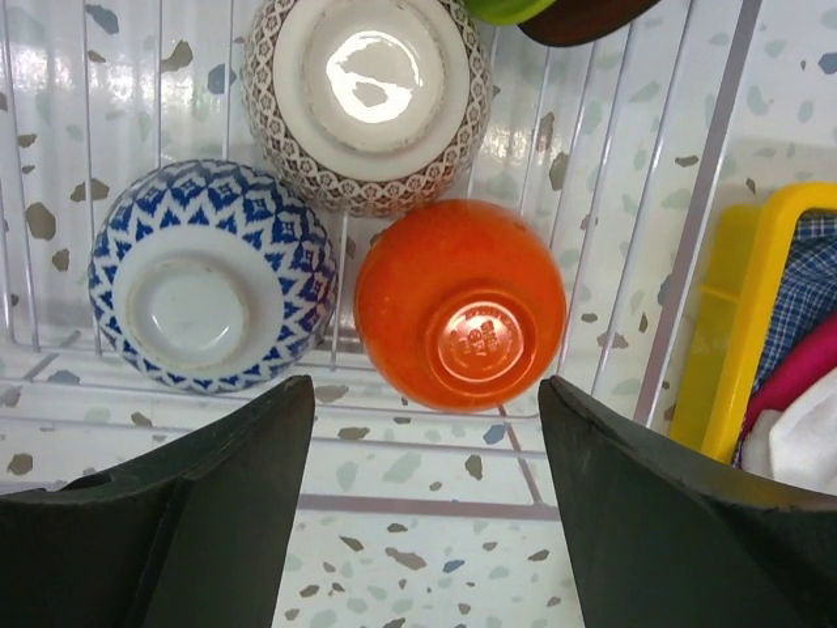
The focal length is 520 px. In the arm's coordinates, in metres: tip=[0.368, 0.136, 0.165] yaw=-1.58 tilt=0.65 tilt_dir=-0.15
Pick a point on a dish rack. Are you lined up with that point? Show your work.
Dish rack: at (118, 90)
Where the gripper would land if it went straight down: (406, 321)
Gap right in the picture ≈ -0.137 m
Gap up in the picture ≈ 0.105 m
Picture right, in the arm's axes = (cos(yaw), sin(yaw)) = (cos(-1.58), sin(-1.58)) = (-0.009, -1.000)
Picture up, in the arm's axes = (-sin(yaw), cos(yaw)) = (1.000, -0.009)
Move = gap right × picture right + gap up × picture up = -0.137 × (-0.009, -1.000) + 0.105 × (1.000, -0.009) = (0.106, 0.136) m
Target = tip + move = (0.368, 0.136) + (0.106, 0.136) = (0.474, 0.272) m
Distance to move = √(0.106² + 0.136²) = 0.172 m
Lined up (within 0.02 m)? 0.172 ≥ 0.02, so no
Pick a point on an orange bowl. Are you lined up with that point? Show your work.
Orange bowl: at (461, 300)
Where the gripper would land if it went straight down: (406, 321)
Gap right in the picture ≈ 0.023 m
Gap up in the picture ≈ 0.011 m
Picture right, in the arm's axes = (cos(yaw), sin(yaw)) = (cos(-1.58), sin(-1.58)) = (-0.009, -1.000)
Picture up, in the arm's axes = (-sin(yaw), cos(yaw)) = (1.000, -0.009)
Move = gap right × picture right + gap up × picture up = 0.023 × (-0.009, -1.000) + 0.011 × (1.000, -0.009) = (0.011, -0.023) m
Target = tip + move = (0.368, 0.136) + (0.011, -0.023) = (0.379, 0.113) m
Distance to move = √(0.011² + (-0.023)²) = 0.025 m
Lined up (within 0.02 m)? 0.025 ≥ 0.02, so no
